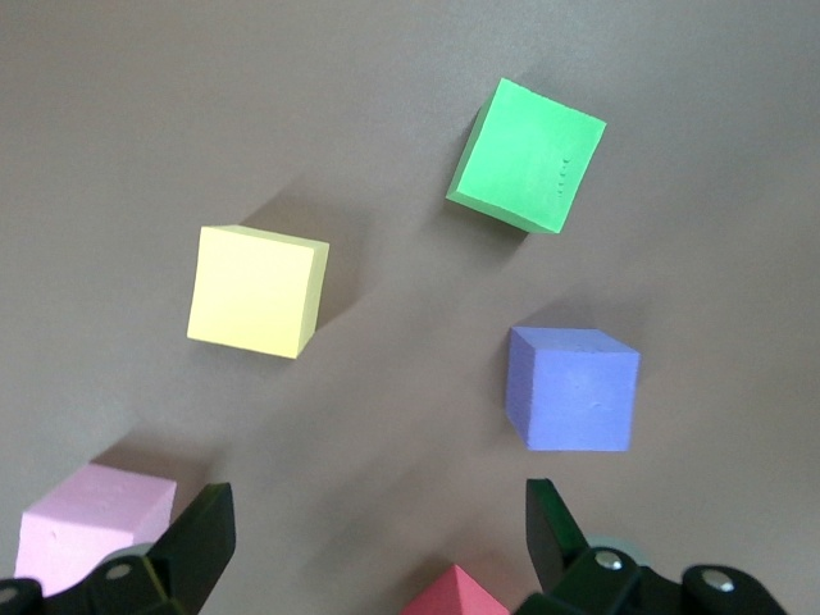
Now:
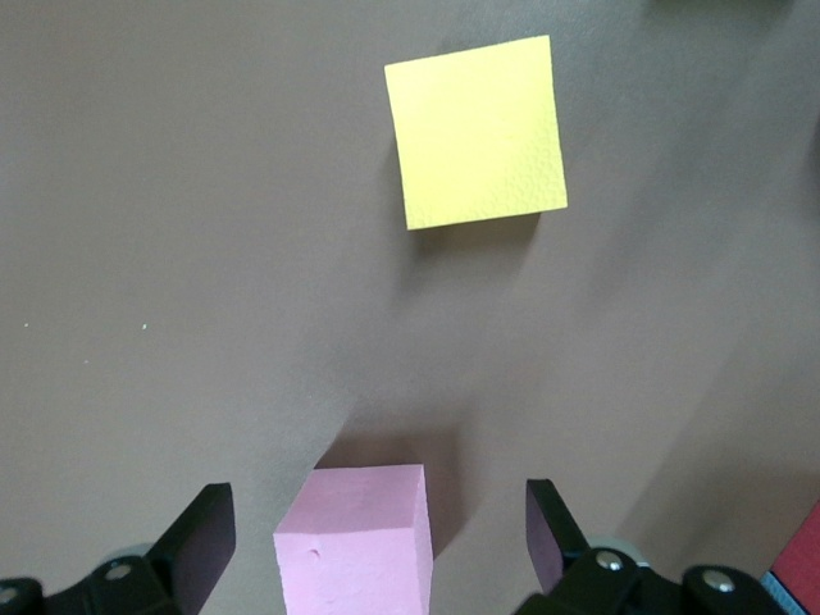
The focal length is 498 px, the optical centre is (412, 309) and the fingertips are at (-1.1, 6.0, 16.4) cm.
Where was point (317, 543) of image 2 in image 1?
[56, 528]
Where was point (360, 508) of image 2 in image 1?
[106, 507]
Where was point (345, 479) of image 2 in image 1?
[107, 479]
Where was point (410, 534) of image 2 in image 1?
[131, 539]
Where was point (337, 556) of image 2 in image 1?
[70, 542]
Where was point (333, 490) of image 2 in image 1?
[94, 486]
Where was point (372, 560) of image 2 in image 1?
[96, 551]
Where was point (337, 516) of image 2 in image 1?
[84, 510]
